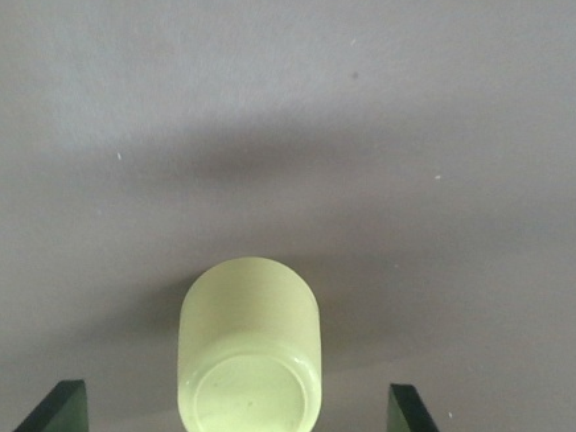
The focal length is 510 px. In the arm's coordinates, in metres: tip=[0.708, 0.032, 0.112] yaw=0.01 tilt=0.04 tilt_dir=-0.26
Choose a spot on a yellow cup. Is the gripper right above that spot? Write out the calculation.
Yellow cup: at (249, 365)
Spot straight below the gripper: (244, 353)
Gap right in the image ≈ 0.002 m
Gap up in the image ≈ -0.004 m
Image right, in the arm's axes = (cos(yaw), sin(yaw)) = (cos(0.01), sin(0.01)) = (1.000, 0.010)
Image up, in the arm's axes = (-sin(yaw), cos(yaw)) = (-0.010, 1.000)
Move = gap right × image right + gap up × image up = 0.002 × (1.000, 0.010) + (-0.004) × (-0.010, 1.000) = (0.002, -0.004) m
Goal = tip + move = (0.708, 0.032) + (0.002, -0.004) = (0.710, 0.028) m
Distance to move = √(0.002² + (-0.004)²) = 0.004 m
Lined up (within 0.02 m)? 0.004 < 0.02, so yes
